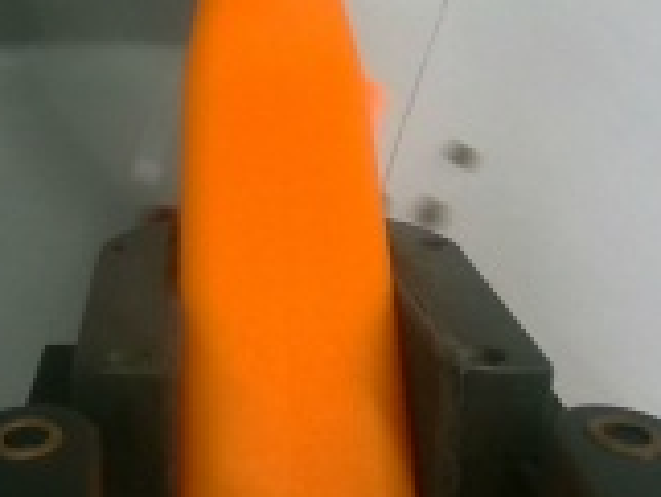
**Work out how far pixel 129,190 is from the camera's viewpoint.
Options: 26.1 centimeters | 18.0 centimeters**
18.0 centimeters

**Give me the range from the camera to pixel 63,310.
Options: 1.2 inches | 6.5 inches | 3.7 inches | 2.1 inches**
6.5 inches

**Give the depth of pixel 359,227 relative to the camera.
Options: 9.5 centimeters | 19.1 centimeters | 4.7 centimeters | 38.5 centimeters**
9.5 centimeters

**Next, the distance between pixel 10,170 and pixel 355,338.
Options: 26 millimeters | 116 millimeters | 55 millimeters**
116 millimeters

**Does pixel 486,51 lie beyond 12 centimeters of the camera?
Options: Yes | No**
Yes

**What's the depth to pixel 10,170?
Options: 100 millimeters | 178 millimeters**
178 millimeters

